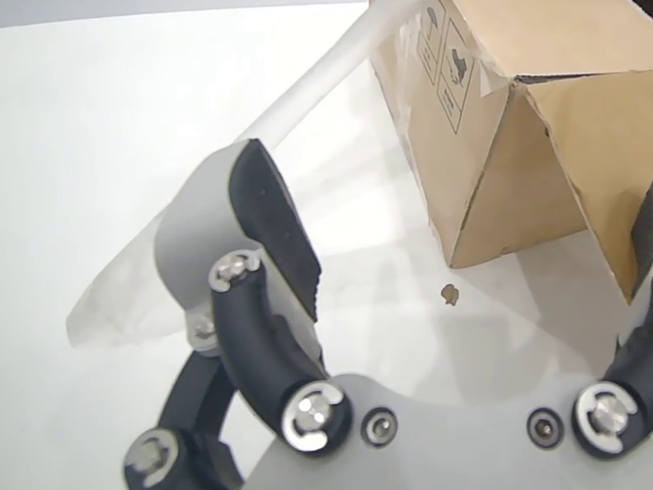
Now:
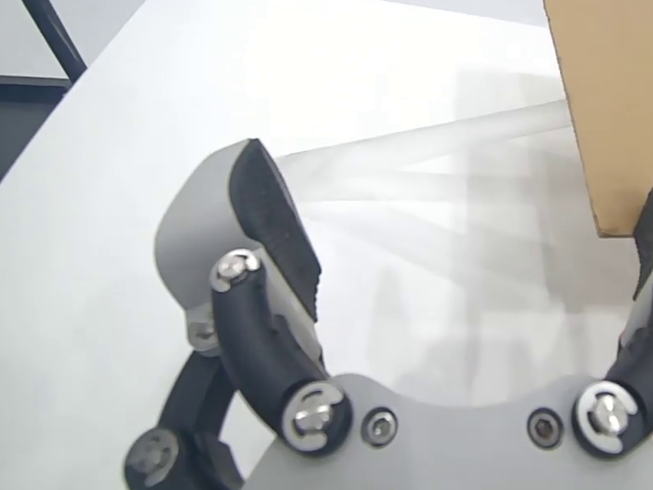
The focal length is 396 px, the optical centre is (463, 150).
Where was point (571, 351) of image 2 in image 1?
[332, 310]
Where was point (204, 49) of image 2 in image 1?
out of view
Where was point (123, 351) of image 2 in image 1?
out of view
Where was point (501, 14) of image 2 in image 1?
[349, 2]
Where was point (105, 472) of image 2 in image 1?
out of view
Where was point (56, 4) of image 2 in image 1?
out of view
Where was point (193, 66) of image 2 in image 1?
out of view
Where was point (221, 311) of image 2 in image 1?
on the gripper
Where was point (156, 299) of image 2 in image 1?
out of view
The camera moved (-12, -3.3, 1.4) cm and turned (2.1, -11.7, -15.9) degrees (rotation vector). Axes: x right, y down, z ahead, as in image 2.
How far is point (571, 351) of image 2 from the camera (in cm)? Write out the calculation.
In image 1: (332, 310)
Lens distortion: small
Corrected for the turn = (332, 310) rotated by (-2.1, 11.7, 15.9) degrees = (377, 288)
Shift in x = 377 - 571 = -194 px
Pixels from centre = 377 - 463 = -86 px
Depth = (focal length × move right - pixels from centre × move ahead) / shift = (396 × (-12) - (-86) × 1.4) / (-194) = (-4752 - (-120.4)) / (-194) = -4631.6 / (-194) = 23.9 cm
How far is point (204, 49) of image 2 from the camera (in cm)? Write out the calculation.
In image 1: out of view, so can't triangulate
Depth by eye ≈ 32.4 cm
